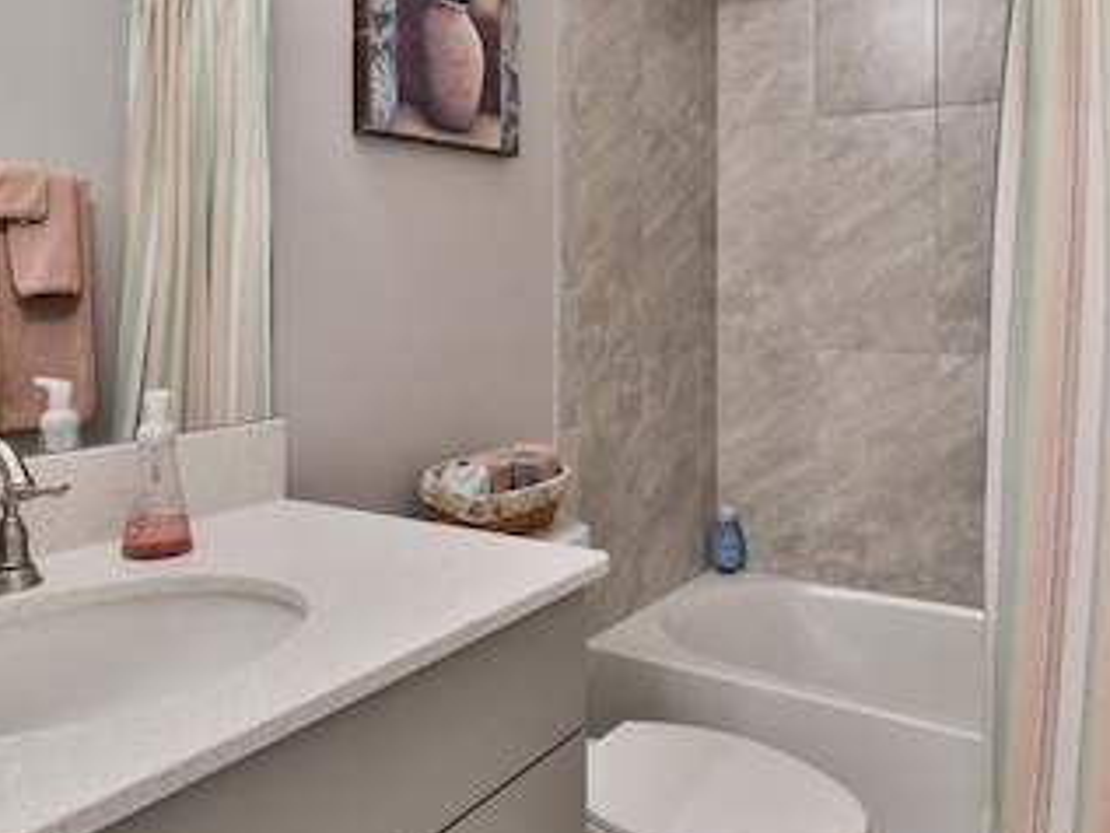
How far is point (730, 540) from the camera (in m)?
2.476
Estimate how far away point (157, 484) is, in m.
1.063
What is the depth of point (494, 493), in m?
1.531
